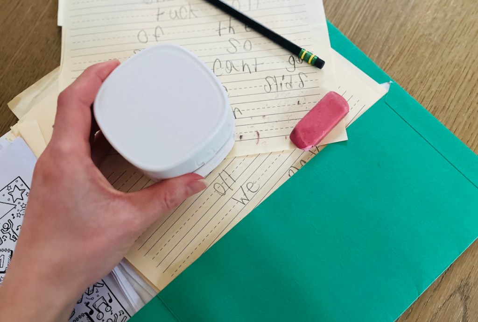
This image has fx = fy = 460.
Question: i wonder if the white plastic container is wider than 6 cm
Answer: Yes.

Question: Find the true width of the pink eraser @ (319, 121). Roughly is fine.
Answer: Approx. 2 cm.

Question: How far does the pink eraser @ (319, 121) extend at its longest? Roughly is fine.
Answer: Approx. 5 cm.

